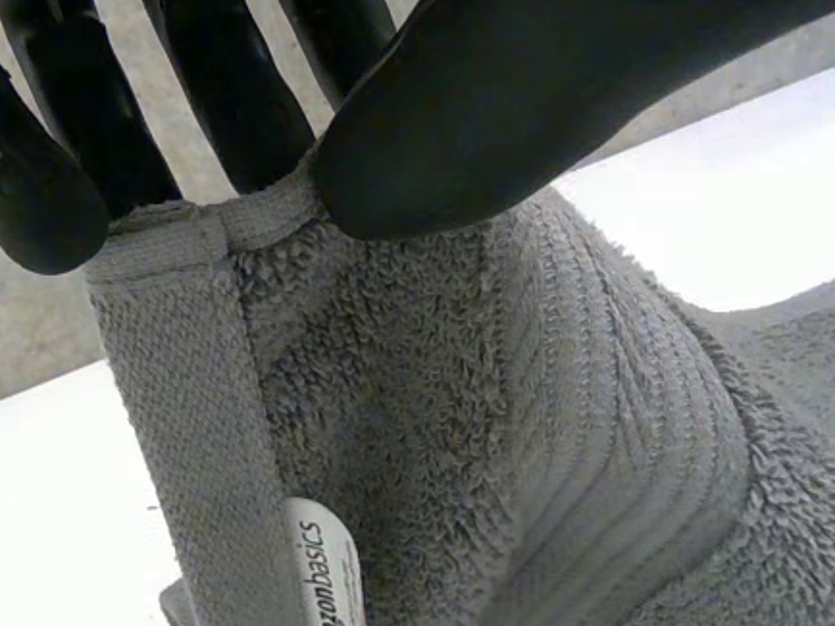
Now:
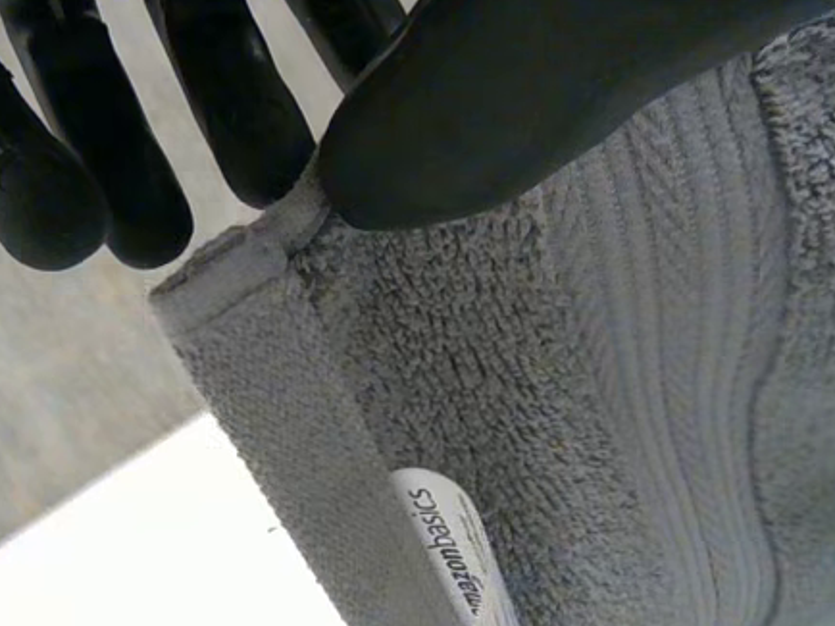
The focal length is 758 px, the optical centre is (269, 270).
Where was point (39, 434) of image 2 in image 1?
out of view
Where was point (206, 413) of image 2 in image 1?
[33, 391]
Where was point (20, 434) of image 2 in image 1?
out of view
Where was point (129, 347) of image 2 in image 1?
out of view
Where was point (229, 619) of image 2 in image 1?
out of view
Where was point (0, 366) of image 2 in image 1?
out of view
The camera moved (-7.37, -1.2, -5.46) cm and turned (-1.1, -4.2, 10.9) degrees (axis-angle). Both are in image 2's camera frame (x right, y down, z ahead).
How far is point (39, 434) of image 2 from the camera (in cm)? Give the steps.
Same point in image 1: out of view, so can't triangulate
Estimated depth ≈ 68.8 cm
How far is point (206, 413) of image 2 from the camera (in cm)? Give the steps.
Same point in image 1: (33, 391)
Lens distortion: small
Corrected for the turn = (33, 391) rotated by (1.1, 4.2, -10.9) degrees = (118, 410)
Parallax in x = 118 - 206 = -88 px
Pixels from centre = 118 - 269 = -151 px
Depth = (focal length * move right - pixels from centre * move ahead) / parallax = (758 * (-7.37) - (-151) * (-5.46)) / (-88) = (-5586.46 - 824.46) / (-88) = -6410.92 / (-88) = 72.9 cm
